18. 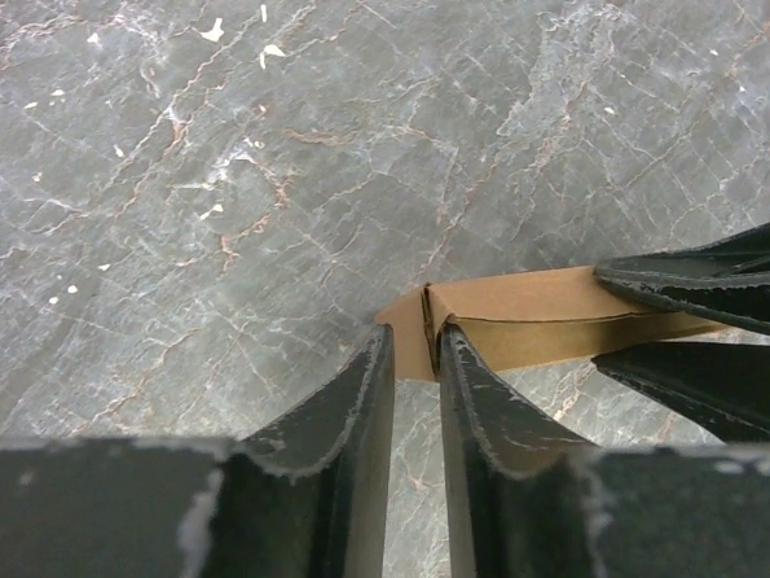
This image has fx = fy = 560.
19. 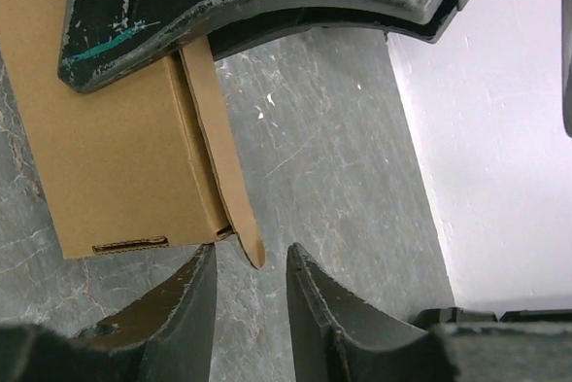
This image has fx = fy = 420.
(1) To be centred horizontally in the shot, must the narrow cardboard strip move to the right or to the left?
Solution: right
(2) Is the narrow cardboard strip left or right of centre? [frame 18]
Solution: right
